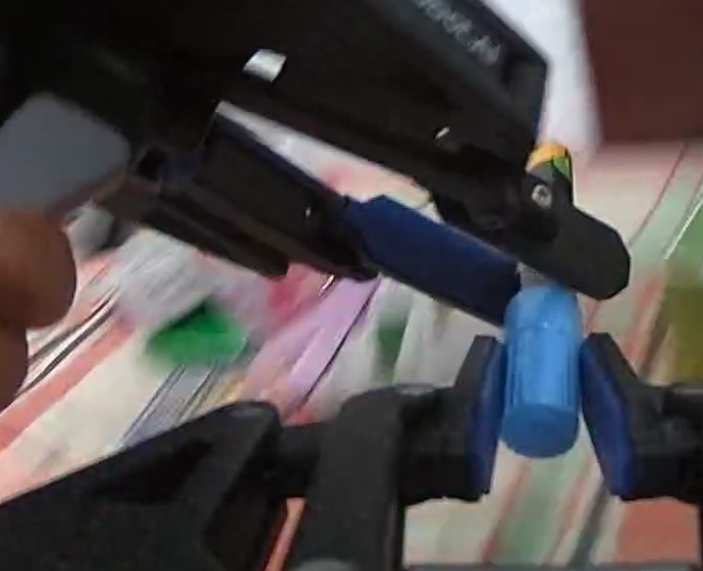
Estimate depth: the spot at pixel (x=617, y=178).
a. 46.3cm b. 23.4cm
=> a. 46.3cm
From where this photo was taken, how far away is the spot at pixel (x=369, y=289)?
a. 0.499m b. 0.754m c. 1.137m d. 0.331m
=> d. 0.331m
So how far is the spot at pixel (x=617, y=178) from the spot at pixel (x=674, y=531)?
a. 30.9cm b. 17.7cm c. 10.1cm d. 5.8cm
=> a. 30.9cm
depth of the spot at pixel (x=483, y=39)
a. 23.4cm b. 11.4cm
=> b. 11.4cm
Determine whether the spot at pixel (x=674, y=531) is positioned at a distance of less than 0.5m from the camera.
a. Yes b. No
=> a. Yes
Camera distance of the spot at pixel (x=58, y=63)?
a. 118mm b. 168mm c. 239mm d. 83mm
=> a. 118mm
